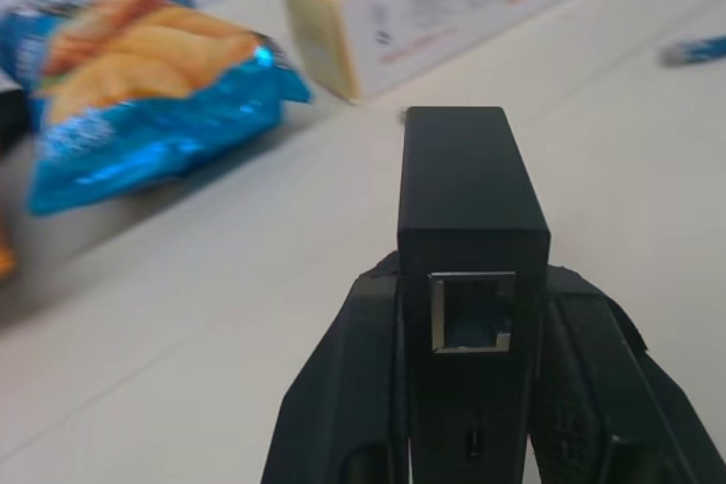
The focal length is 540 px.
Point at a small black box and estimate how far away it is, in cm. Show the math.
Location: (474, 236)
Edge pixels: (401, 302), (542, 302)
Span in pixels = 542 - 401 = 141 px
Physical span: about 1.9 cm
Depth = focal length * physical span / span in pixels = 540 * 1.9 / 141 = 7.3 cm
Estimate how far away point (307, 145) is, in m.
0.298
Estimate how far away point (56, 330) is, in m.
0.223
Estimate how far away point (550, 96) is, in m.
0.289
